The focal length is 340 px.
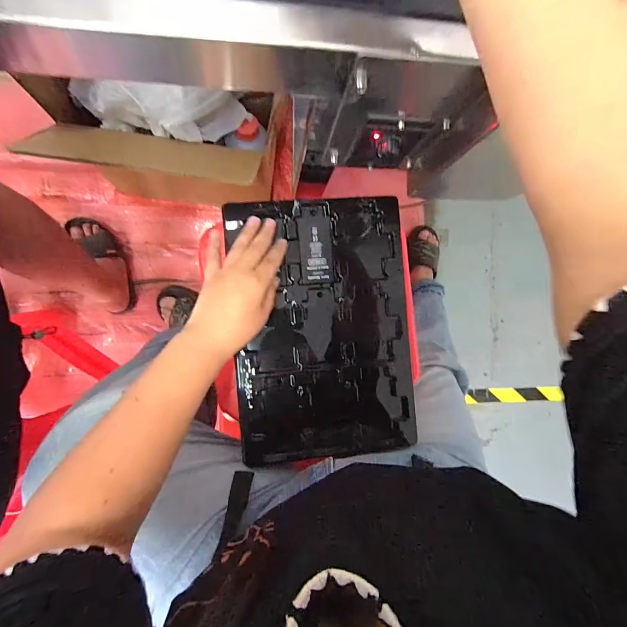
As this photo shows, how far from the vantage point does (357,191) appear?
0.76m

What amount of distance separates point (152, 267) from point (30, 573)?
811 mm

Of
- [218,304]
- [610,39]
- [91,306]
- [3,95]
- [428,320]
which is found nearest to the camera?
[610,39]

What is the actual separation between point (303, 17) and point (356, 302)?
0.29 meters

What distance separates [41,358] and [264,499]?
2.742ft

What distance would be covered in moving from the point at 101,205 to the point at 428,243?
852 mm

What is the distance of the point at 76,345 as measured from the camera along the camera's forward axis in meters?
0.78

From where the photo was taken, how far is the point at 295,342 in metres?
0.45

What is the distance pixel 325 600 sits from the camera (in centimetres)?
20.8

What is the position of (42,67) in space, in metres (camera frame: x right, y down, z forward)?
(-0.388, -0.352, 0.491)

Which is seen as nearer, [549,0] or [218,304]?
[549,0]

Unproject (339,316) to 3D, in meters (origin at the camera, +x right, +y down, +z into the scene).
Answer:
(0.034, 0.004, 0.452)

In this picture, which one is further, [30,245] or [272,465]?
[30,245]

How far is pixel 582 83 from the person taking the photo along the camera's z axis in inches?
5.63

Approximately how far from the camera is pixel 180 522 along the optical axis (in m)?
0.38

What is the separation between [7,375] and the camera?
1.498ft

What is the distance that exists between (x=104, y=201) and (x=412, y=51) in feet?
2.81

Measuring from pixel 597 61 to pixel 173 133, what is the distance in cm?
63.5

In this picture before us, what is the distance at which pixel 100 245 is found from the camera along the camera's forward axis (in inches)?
34.89

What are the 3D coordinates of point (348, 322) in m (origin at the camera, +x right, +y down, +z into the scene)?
(0.047, 0.012, 0.453)

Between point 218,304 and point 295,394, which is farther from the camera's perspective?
point 295,394

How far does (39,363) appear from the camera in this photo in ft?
2.94

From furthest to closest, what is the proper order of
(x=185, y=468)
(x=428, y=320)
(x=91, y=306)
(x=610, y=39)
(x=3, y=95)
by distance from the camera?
(x=3, y=95), (x=91, y=306), (x=428, y=320), (x=185, y=468), (x=610, y=39)
